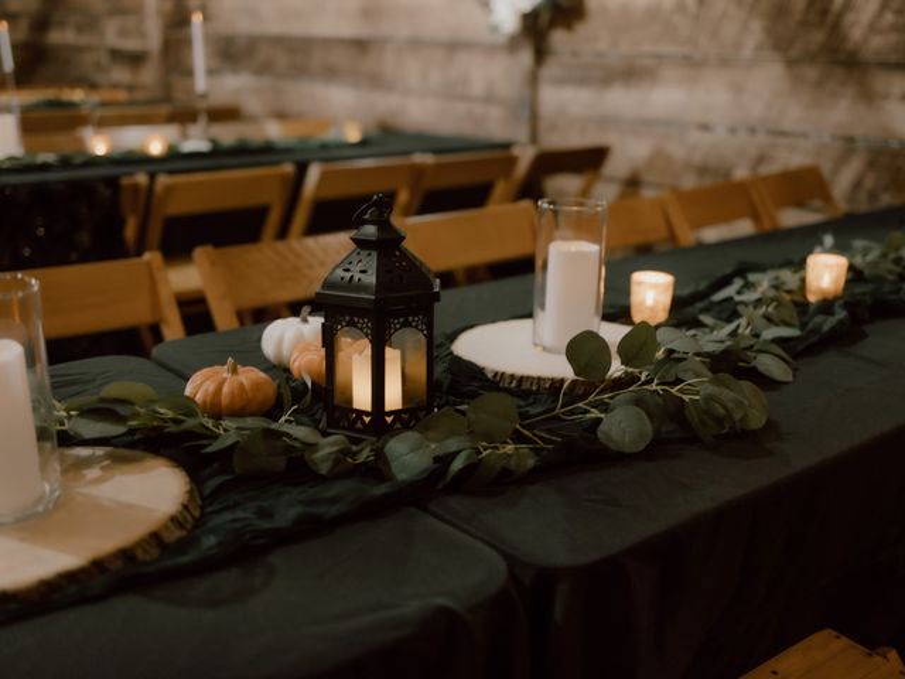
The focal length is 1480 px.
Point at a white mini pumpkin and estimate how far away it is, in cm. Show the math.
Pixel: (290, 335)
Endpoints: (265, 352), (318, 317)
Size in pixels = √((318 - 265)² + (352 - 317)²) = 64 px
True size ≈ 8.0 cm
Depth = focal length × true size / size in pixels = 1480 × 8.0 / 64 = 185.0 cm
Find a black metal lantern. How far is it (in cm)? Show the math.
Pixel: (379, 328)
Endpoints: (376, 433), (379, 195)
Size in pixels = √((379 - 376)² + (433 - 195)²) = 238 px
True size ≈ 25.4 cm
Depth = focal length × true size / size in pixels = 1480 × 25.4 / 238 = 157.9 cm
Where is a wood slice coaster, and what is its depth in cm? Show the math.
Pixel: (523, 355)
Endpoints: (453, 351), (618, 360)
Size in pixels = √((618 - 453)² + (360 - 351)²) = 165 px
True size ≈ 20.8 cm
Depth = focal length × true size / size in pixels = 1480 × 20.8 / 165 = 186.6 cm
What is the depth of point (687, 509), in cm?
150.4
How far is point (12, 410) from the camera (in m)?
1.409
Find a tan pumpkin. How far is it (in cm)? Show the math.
Pixel: (232, 391)
Endpoints: (185, 388), (276, 393)
Size in pixels = √((276 - 185)² + (393 - 388)²) = 91 px
True size ≈ 10.2 cm
Depth = focal length × true size / size in pixels = 1480 × 10.2 / 91 = 165.9 cm
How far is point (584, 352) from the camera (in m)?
1.658
